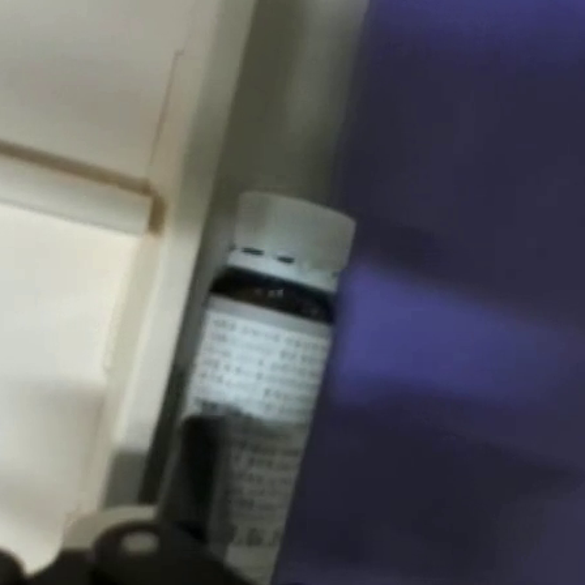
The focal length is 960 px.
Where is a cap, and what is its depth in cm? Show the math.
Pixel: (291, 242)
Opposite edges: (235, 224), (347, 255)
Size in the image = √((347 − 235)² + (255 − 224)²) = 116 px
Actual size ≈ 2.1 cm
Distance from the camera = focal length × actual size / size in the image = 960 × 2.1 / 116 = 17.4 cm
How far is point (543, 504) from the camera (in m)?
0.207
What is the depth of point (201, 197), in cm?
16.5
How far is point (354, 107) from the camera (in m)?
0.187
